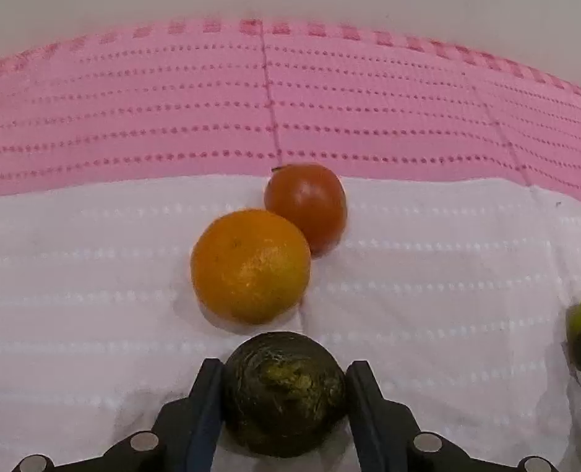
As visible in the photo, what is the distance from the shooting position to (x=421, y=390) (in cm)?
12.5

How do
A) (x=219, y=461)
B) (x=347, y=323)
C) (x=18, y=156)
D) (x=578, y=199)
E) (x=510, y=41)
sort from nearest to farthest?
(x=219, y=461)
(x=347, y=323)
(x=18, y=156)
(x=578, y=199)
(x=510, y=41)

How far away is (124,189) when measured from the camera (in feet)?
0.532

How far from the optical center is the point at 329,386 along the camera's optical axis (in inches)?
4.05

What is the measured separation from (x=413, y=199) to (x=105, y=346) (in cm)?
14.8

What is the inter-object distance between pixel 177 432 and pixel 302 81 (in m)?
0.198

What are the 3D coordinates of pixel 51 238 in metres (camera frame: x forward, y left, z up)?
(0.145, 0.105, 0.001)

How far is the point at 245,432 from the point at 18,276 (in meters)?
0.117

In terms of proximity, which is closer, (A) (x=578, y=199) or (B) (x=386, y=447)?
(B) (x=386, y=447)

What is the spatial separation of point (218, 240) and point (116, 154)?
9.4cm

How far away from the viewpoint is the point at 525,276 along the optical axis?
157 mm

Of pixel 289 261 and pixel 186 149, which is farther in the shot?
pixel 186 149

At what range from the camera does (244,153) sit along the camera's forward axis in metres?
0.180

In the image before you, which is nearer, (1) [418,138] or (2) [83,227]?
(2) [83,227]

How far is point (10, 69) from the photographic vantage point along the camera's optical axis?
8.46 inches

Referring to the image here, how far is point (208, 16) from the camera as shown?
0.803ft

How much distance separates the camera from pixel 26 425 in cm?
10.2

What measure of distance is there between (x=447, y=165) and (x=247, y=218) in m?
0.124

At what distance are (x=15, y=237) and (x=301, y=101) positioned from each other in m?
0.165

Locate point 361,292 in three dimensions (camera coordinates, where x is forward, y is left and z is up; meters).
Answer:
(0.145, -0.027, -0.022)

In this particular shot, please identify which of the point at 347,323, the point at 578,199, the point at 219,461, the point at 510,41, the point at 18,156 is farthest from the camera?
the point at 510,41

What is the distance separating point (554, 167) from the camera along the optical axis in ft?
0.677

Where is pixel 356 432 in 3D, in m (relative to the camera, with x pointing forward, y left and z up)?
(0.094, -0.019, -0.054)
